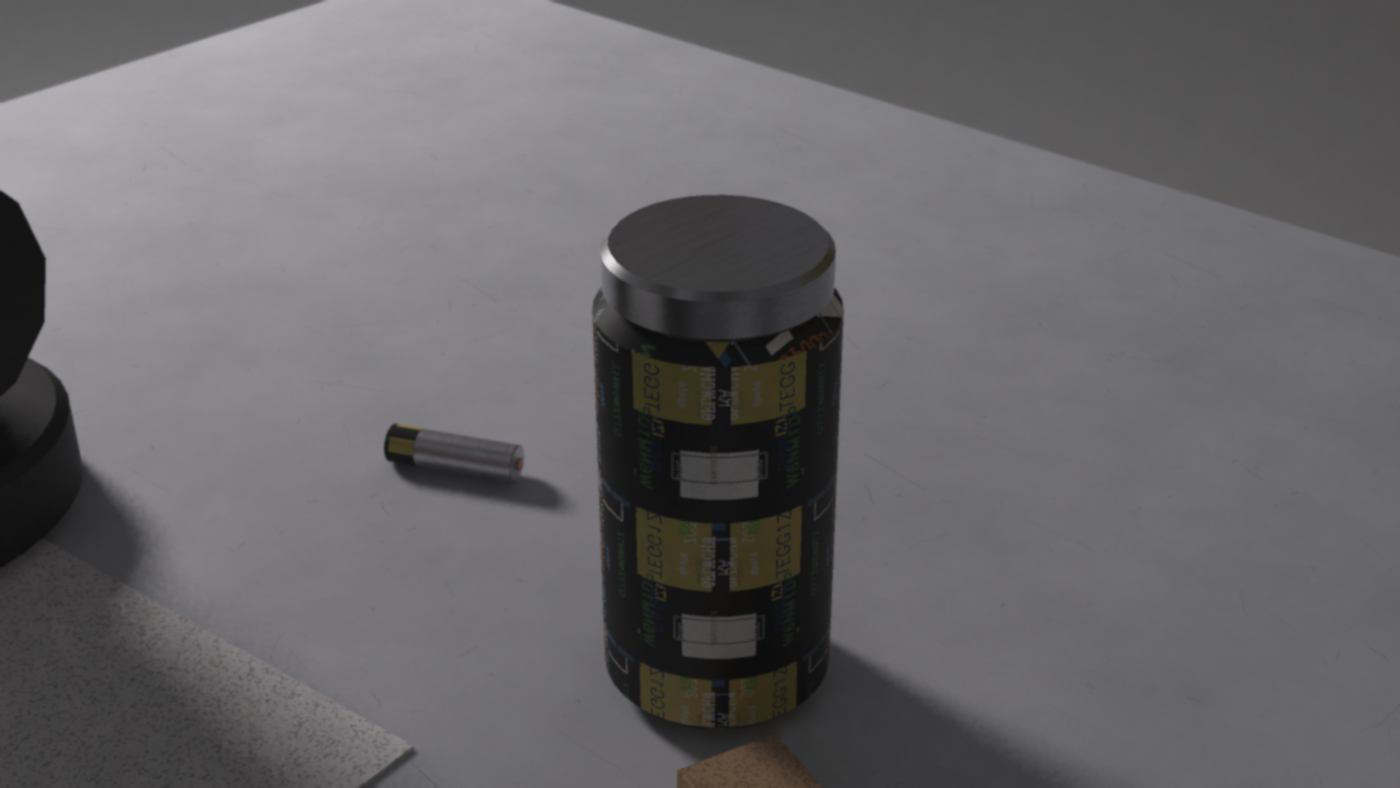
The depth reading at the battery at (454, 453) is 26.5 inches.
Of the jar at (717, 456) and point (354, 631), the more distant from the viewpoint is point (354, 631).
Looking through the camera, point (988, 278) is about 32.1 inches away.
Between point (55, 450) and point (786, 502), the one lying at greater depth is point (55, 450).
